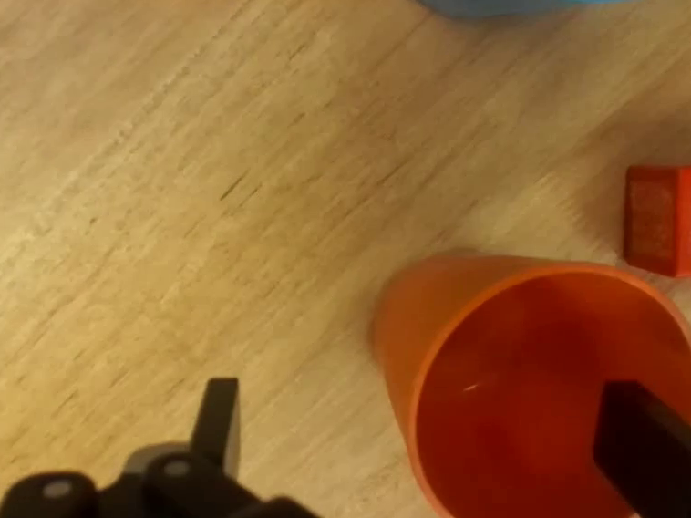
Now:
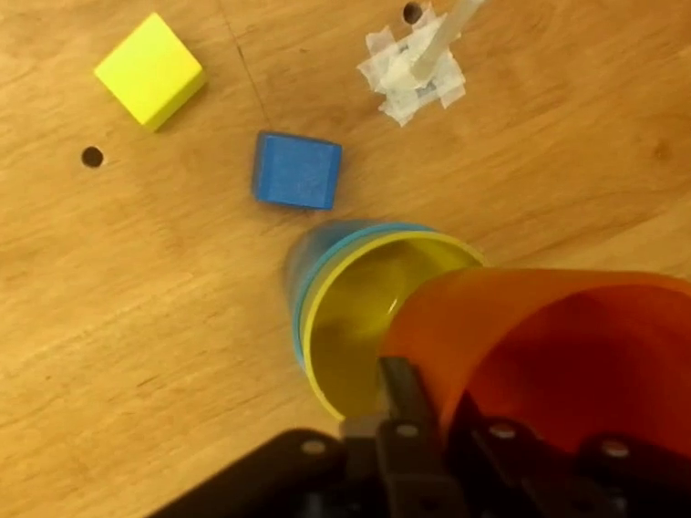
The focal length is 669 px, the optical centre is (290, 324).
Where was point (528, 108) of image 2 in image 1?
out of view
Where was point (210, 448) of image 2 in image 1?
[352, 269]
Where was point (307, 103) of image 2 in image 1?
out of view
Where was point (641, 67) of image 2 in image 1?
out of view
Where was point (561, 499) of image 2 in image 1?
on the gripper
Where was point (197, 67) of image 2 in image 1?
out of view
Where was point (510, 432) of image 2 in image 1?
on the gripper
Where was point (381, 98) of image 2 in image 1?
out of view
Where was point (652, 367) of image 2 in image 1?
moved
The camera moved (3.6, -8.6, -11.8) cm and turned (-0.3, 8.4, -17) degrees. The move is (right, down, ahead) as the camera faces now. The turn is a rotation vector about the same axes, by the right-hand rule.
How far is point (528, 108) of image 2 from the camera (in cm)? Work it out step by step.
In image 1: out of view, so can't triangulate
Depth by eye ≈ 33.1 cm
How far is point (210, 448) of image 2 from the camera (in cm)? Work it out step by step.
In image 1: (352, 269)
Lens distortion: small
Without the rotation = (352, 269) rotated by (0.3, -8.4, 17) degrees = (269, 272)
Shift in y = 272 - 448 = -176 px
Pixels from centre = 272 - 324 = -52 px
Depth = (focal length * move down - pixels from centre * move ahead) / shift = (669 * (-8.6) - (-52) * (-11.8)) / (-176) = (-5753.4 - 613.6) / (-176) = -6367 / (-176) = 36.2 cm
